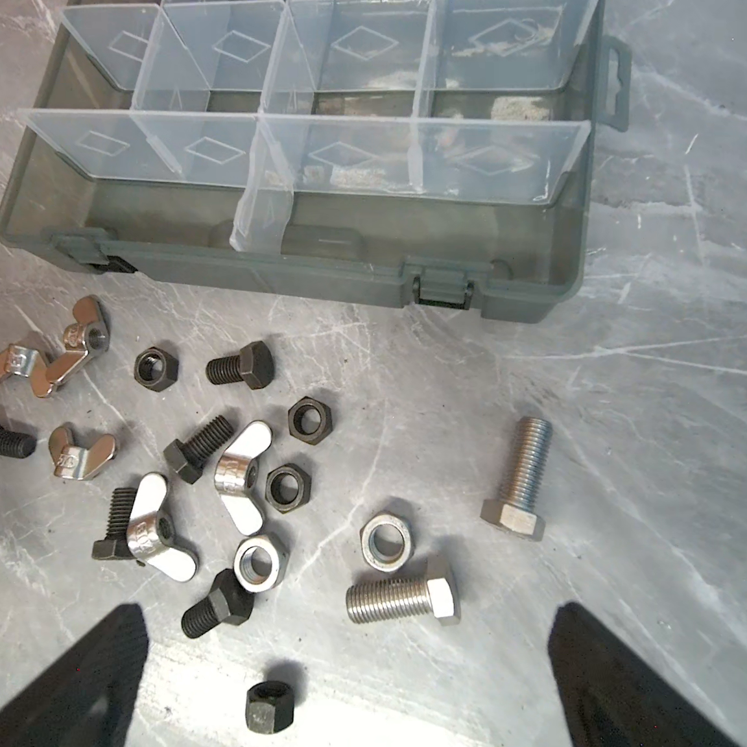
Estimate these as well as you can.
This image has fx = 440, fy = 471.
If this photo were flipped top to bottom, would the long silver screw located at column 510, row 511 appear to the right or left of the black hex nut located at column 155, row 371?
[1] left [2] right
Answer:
2
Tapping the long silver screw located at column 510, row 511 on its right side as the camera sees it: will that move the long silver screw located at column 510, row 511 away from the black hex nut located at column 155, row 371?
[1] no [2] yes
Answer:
1
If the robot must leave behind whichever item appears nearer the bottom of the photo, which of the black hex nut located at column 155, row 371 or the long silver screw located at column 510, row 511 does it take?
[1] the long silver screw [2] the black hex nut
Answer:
2
